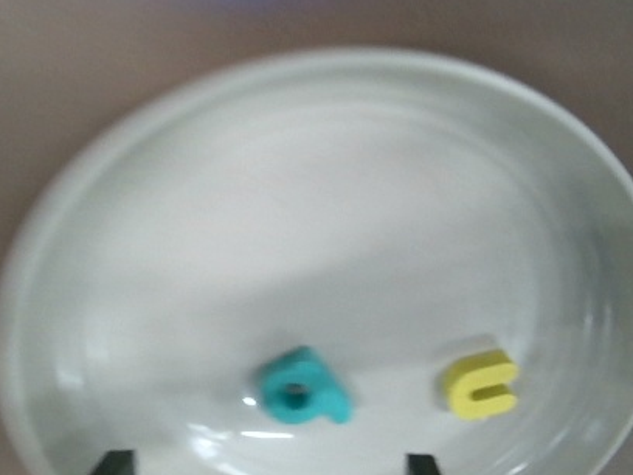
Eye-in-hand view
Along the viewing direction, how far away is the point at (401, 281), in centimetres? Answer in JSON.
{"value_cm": 19.3}

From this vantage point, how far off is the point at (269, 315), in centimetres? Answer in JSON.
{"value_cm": 19.4}

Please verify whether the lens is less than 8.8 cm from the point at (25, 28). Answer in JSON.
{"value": false}

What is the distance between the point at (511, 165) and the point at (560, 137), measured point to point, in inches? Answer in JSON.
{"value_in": 0.7}

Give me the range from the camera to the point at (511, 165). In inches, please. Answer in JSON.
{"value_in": 6.9}

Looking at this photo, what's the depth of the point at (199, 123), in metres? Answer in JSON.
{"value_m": 0.156}

